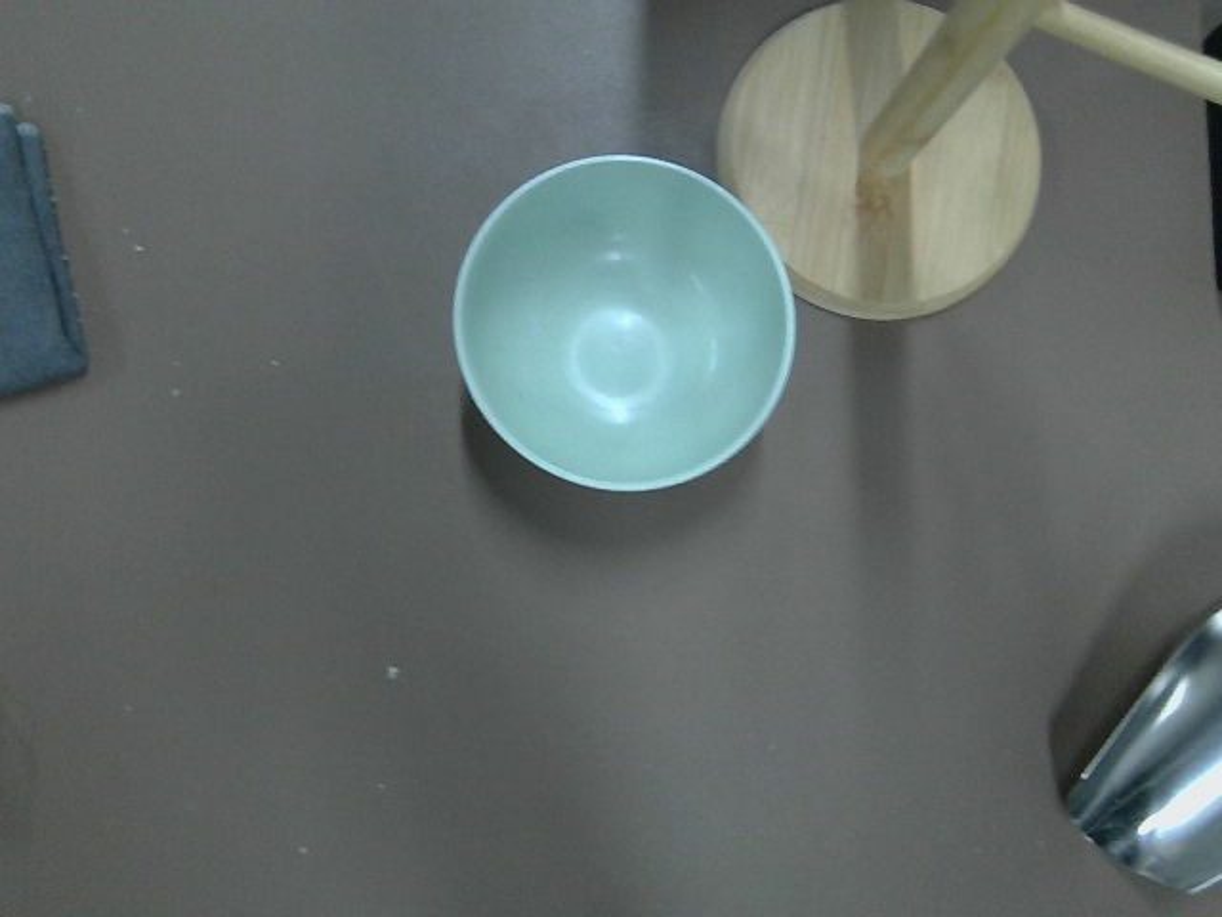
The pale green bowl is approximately 13.3 cm in width.
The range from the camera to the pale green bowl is 39.5 cm.
